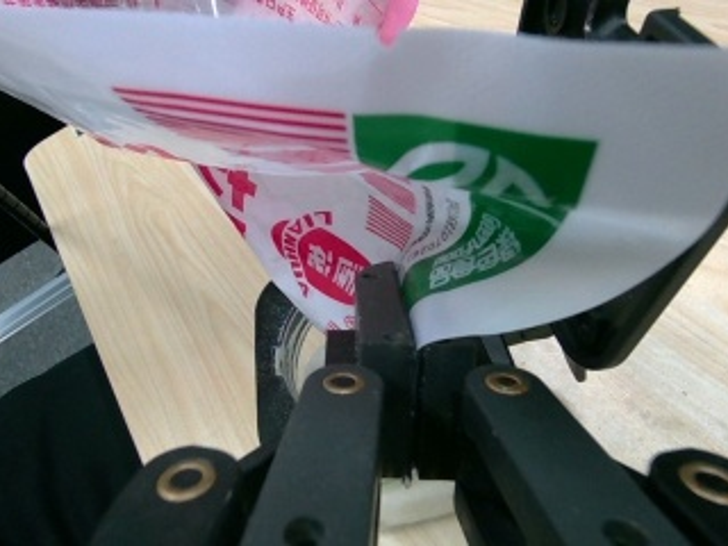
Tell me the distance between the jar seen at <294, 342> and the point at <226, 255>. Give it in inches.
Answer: 6.4 in
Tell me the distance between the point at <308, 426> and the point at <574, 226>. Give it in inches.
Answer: 1.8 in
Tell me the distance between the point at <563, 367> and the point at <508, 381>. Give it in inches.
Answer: 6.0 in
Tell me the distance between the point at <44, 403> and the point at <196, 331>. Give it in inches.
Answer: 7.5 in
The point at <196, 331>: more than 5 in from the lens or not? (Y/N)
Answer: Y
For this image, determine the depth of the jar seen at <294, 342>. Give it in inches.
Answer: 6.2 in
